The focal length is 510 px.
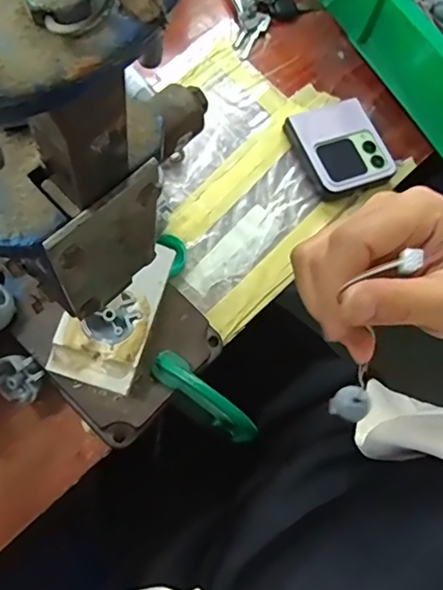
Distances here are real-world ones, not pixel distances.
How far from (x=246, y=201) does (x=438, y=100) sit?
19.7cm

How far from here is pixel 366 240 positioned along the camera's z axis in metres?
0.211

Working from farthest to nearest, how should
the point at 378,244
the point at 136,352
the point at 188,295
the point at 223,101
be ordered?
1. the point at 223,101
2. the point at 188,295
3. the point at 136,352
4. the point at 378,244

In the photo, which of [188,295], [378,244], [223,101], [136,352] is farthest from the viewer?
[223,101]

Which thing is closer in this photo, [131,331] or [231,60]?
[131,331]

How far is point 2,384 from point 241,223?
0.762 ft

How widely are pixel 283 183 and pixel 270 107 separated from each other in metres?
0.084

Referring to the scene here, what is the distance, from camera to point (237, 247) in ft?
1.431

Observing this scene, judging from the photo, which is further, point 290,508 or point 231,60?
point 231,60

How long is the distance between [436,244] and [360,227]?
0.037m

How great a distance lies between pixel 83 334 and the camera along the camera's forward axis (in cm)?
33.6

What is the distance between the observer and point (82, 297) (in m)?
0.234

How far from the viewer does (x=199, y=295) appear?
0.416 m

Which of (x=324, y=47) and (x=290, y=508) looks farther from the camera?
(x=324, y=47)

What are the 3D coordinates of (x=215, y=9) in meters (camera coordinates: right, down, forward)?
(-0.007, -0.299, 0.525)

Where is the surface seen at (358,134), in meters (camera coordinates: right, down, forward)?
(0.127, -0.148, 0.472)

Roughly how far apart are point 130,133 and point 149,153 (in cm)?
1.1

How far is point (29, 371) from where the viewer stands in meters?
0.356

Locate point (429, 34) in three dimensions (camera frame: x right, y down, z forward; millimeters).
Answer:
(177, -222, 436)

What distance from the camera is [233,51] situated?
1.660ft

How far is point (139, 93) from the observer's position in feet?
0.792

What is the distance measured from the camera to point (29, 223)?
16.9 centimetres

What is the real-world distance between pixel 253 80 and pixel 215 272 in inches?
8.17
